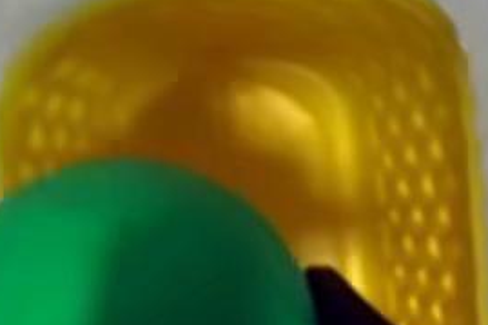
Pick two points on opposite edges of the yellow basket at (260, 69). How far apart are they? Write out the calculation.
Actual size ~ 16.8 cm
Edge pixels: (49, 28), (480, 195)
Size in pixels = sqrt((480 - 49)**2 + (195 - 28)**2) = 462 px
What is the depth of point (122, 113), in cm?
34.4
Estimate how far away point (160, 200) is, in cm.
11.1
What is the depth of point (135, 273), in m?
0.10
